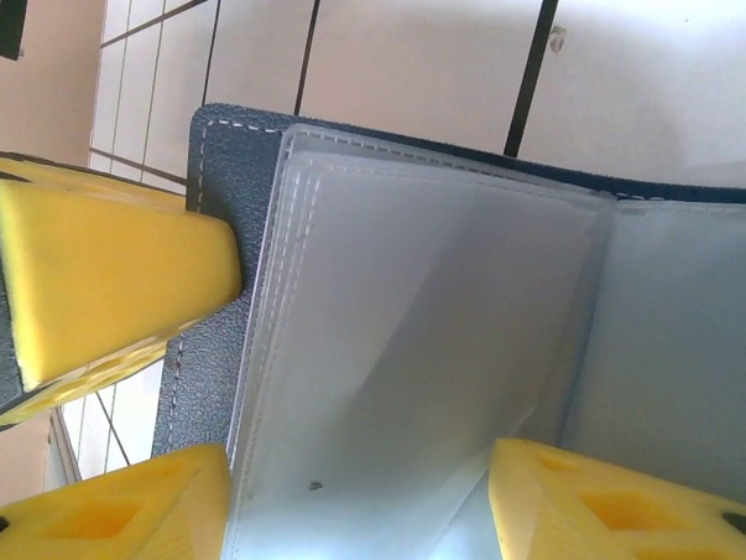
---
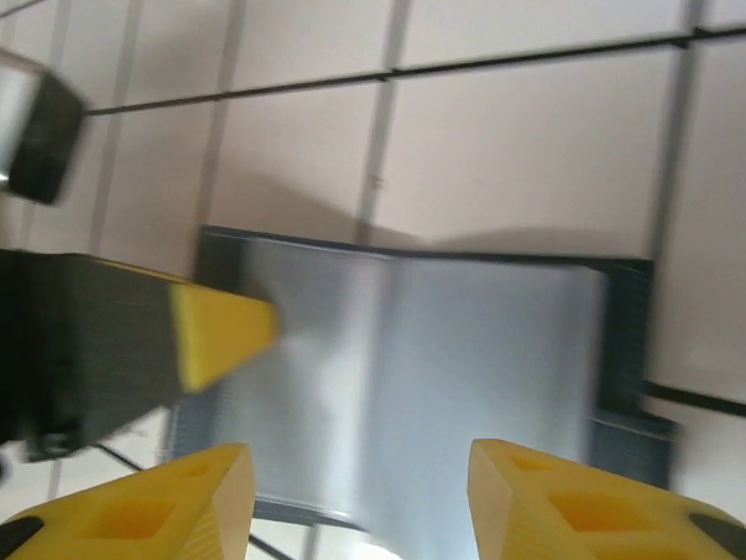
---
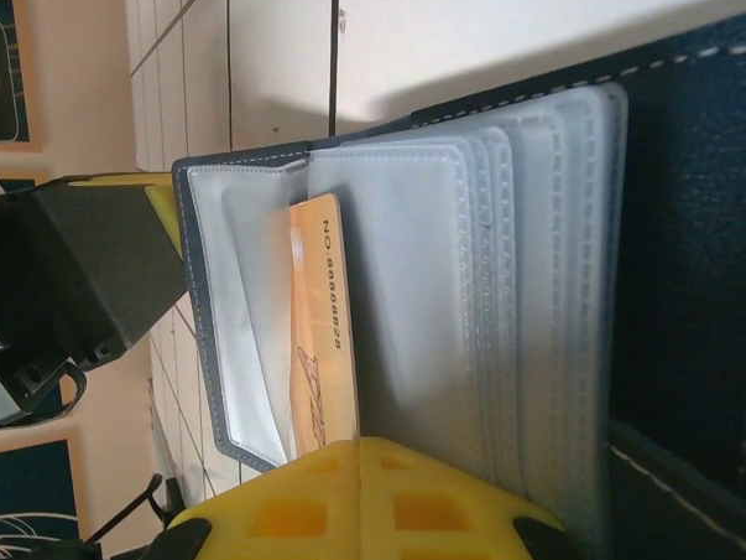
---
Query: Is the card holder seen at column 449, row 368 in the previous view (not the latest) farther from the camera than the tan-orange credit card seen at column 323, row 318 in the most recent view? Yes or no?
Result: yes
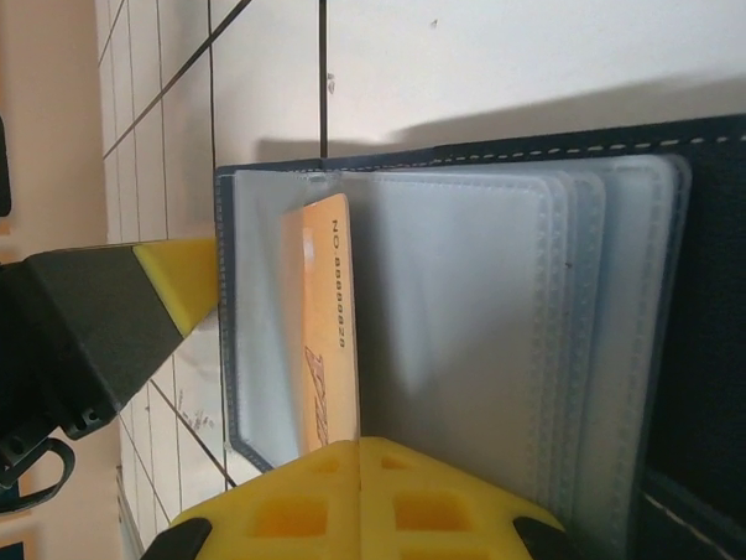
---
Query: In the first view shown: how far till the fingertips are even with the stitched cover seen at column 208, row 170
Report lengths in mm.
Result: around 23mm
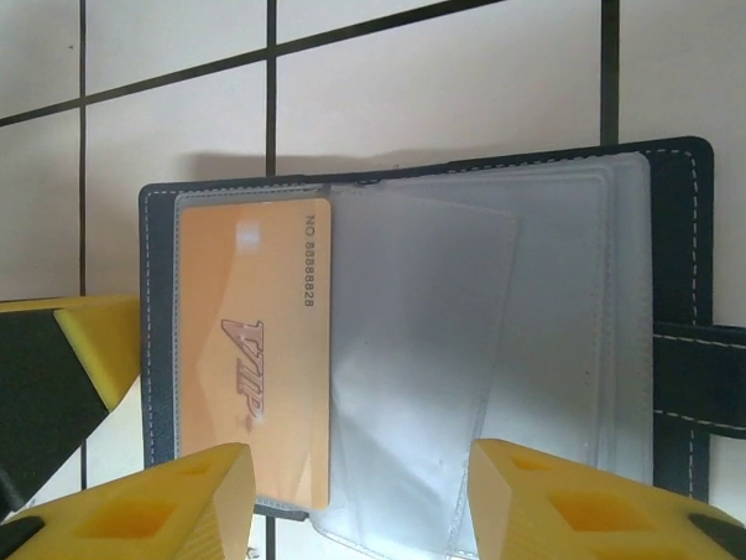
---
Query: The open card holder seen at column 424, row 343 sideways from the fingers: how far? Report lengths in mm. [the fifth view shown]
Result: right: 18mm
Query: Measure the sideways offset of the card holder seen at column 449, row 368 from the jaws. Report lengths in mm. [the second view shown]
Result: right: 29mm
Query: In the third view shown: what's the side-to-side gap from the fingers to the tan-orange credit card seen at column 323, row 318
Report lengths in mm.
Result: left: 8mm
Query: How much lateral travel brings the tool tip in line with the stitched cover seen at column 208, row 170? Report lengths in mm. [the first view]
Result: left: 28mm
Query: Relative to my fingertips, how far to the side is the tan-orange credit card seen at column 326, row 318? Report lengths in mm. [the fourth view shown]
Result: left: 7mm
